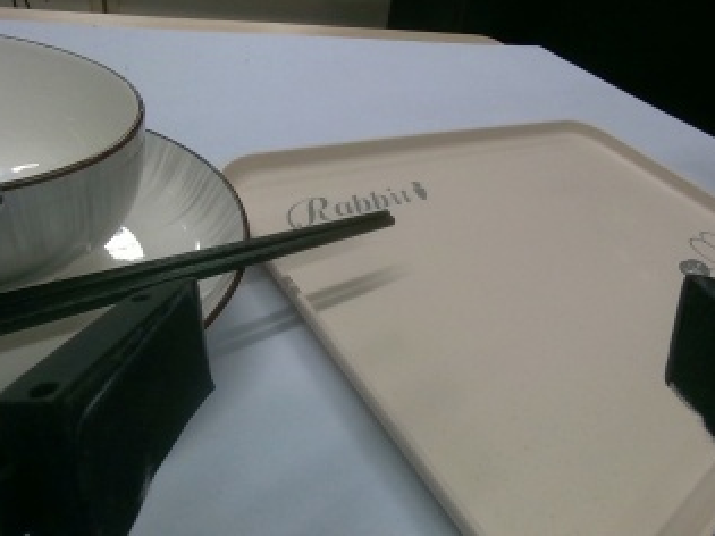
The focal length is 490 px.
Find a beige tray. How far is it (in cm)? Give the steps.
Location: (489, 312)
Endpoints: (246, 158), (709, 437)
Size in the image = √((709 − 246)² + (437 − 158)²) = 541 px
True size ≈ 26.9 cm
Distance = focal length × true size ÷ size in the image = 490 × 26.9 ÷ 541 = 24.4 cm
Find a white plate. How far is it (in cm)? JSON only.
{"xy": [184, 216], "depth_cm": 22.2}
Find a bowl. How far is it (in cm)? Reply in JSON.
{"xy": [26, 126], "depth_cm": 18.9}
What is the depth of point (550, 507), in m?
0.173
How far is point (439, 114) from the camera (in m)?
0.427
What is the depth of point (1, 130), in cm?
18.8
